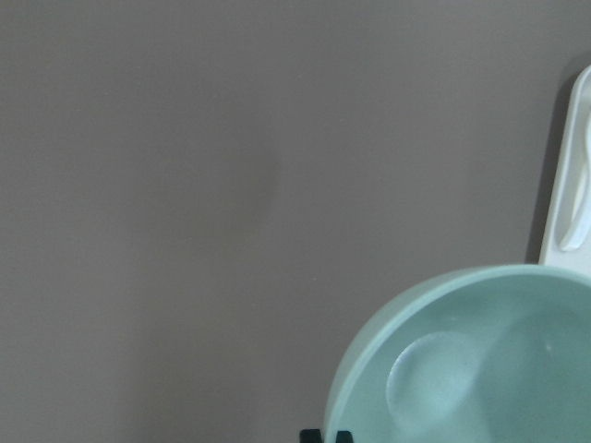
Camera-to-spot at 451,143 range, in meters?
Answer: 0.357
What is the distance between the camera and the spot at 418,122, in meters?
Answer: 0.348
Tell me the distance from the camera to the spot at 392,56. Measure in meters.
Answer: 0.336
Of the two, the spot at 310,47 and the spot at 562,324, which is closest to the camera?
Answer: spot at 562,324
